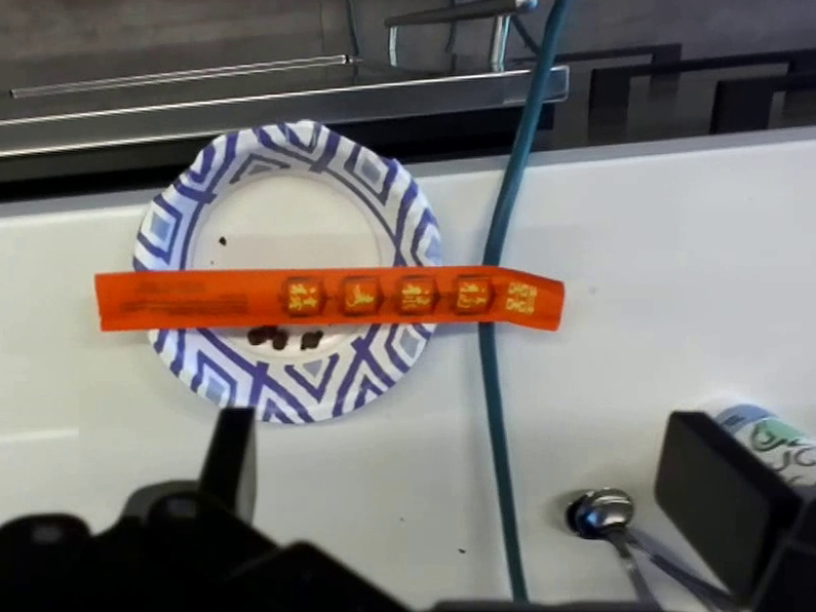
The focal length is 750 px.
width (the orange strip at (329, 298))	27 mm
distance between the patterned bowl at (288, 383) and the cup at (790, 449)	257 mm
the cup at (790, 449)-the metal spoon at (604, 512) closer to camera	the cup
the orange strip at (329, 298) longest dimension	229 mm
